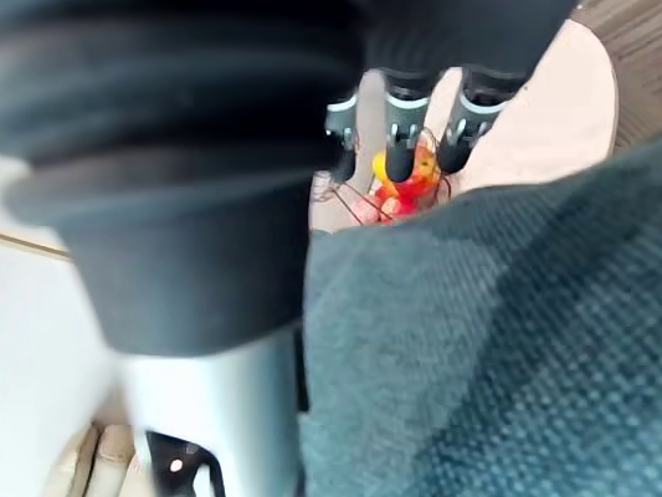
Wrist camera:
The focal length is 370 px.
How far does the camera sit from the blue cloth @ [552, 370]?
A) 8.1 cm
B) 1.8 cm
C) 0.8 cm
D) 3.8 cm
A) 8.1 cm
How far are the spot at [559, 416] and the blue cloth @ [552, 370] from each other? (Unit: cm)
1.0 cm
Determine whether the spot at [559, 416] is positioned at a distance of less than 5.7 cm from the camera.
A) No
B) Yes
A) No
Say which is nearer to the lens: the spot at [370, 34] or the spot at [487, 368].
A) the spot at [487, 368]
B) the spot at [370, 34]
B) the spot at [370, 34]
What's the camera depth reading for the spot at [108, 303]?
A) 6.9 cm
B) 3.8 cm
A) 6.9 cm
